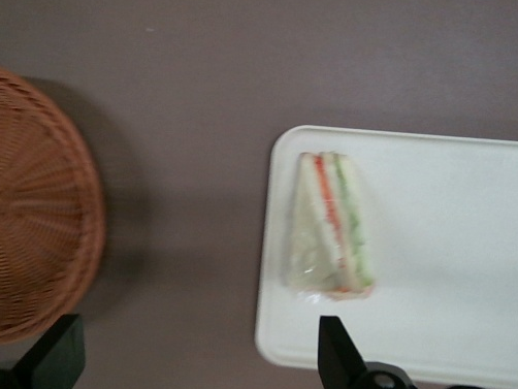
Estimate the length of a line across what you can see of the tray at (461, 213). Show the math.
Physical size ~ 26.0 cm
Opposite edges: (407, 373), (425, 135)
Size in the image = sqrt((425 - 407)**2 + (373 - 135)**2) = 239 px
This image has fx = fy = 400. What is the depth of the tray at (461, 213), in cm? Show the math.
Depth = focal length * physical size / size in the image = 400 * 26.0 / 239 = 43.5 cm
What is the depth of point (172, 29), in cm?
40.8
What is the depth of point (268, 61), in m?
0.405
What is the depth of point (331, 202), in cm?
41.0
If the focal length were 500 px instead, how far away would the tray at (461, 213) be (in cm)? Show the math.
Depth = focal length * physical size / size in the image = 500 * 26.0 / 239 = 54.4 cm
